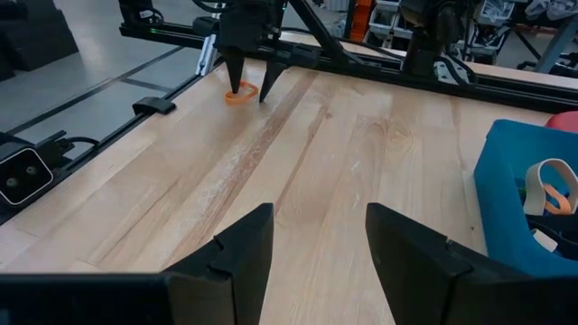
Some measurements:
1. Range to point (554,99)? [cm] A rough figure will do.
47 centimeters
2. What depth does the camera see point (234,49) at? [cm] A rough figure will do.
41 centimeters
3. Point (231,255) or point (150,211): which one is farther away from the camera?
point (150,211)
